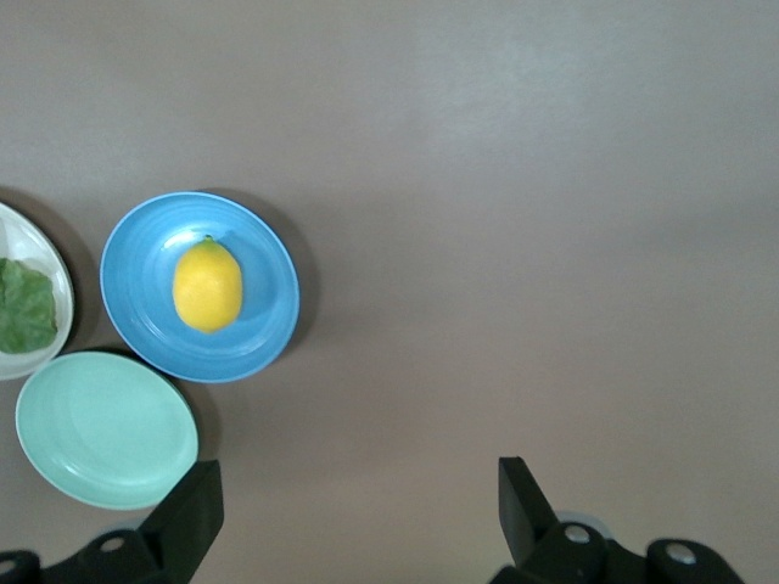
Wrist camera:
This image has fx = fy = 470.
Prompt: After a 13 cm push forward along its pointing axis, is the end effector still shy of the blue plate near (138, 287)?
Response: Yes

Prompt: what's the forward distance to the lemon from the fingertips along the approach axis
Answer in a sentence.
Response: The along-axis distance from the fingertips to the lemon works out to 26.9 cm.

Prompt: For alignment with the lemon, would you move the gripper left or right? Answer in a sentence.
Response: Measured against the claw, the lemon lies left.

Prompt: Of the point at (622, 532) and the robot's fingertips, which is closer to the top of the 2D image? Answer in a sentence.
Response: The robot's fingertips are nearer the top of the 2D image than the point at (622, 532).

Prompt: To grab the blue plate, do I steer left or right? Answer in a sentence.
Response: With the gripper as reference, the blue plate sits to the left.

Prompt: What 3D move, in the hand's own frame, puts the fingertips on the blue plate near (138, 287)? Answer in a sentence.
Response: The fingertips will meet the blue plate near (138, 287) after a gripper-frame move of 24.5 cm to the left, 3.0 cm up and 32.0 cm forward.

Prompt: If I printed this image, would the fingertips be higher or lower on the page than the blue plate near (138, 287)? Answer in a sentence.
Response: In the image, the fingertips appear lower than the blue plate near (138, 287).

